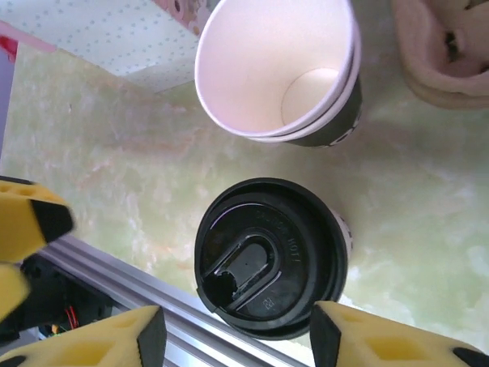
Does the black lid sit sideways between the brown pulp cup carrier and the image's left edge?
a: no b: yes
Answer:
b: yes
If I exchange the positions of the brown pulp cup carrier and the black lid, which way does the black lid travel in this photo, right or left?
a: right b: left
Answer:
a: right
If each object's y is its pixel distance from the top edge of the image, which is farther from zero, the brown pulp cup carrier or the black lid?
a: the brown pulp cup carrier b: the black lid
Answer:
b: the black lid
